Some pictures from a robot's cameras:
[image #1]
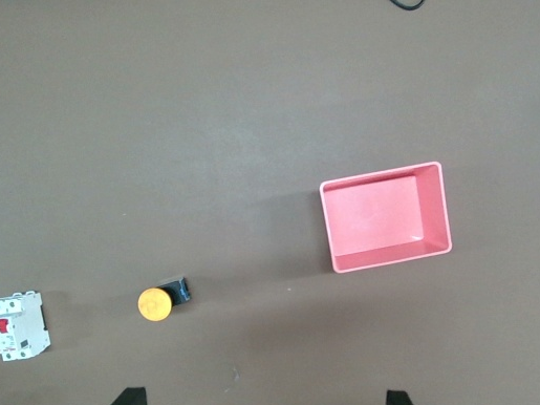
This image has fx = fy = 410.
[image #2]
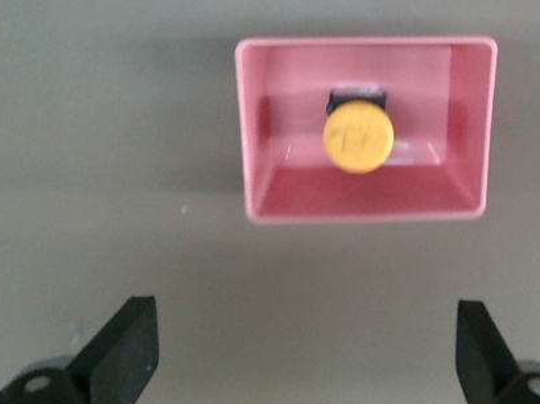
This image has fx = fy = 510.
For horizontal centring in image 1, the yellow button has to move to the right.
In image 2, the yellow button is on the right.
